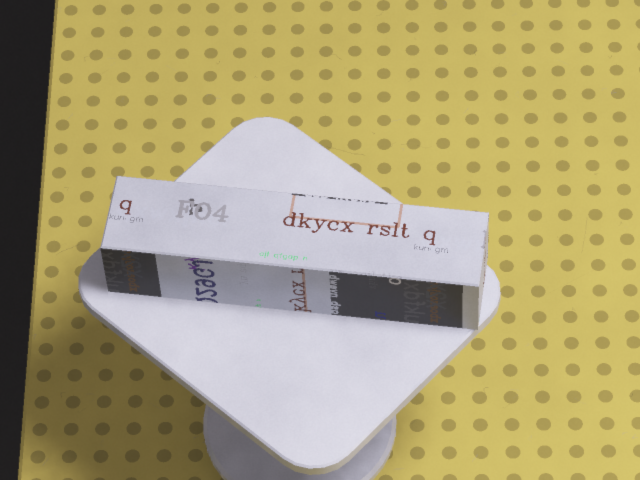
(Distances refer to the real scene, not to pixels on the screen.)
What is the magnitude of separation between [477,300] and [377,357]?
5.5 centimetres

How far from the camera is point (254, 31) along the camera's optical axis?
5.201 ft

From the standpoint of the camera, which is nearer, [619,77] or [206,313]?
[206,313]

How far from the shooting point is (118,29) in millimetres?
1590

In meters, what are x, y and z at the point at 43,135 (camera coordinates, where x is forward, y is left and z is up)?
(2.332, 0.230, 0.087)

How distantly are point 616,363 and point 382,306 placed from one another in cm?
19.8

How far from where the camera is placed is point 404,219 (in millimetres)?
1299

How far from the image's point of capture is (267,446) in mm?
1281

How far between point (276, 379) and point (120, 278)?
8.9cm

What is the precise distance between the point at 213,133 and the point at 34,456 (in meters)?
0.221

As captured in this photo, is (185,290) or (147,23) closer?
(185,290)

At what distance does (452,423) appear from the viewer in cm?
143.8

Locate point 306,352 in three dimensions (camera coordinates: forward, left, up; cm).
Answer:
(130.7, 0.6, -5.2)

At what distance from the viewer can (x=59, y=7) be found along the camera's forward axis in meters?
1.600

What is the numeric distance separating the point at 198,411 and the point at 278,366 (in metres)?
0.154

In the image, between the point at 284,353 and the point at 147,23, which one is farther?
the point at 147,23

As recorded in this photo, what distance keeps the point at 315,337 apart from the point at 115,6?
0.358 meters

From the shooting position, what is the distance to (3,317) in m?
2.233

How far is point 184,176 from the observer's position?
53.75 inches

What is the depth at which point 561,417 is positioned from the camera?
1438 mm

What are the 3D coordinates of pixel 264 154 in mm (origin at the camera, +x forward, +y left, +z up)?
(1371, 27, 42)
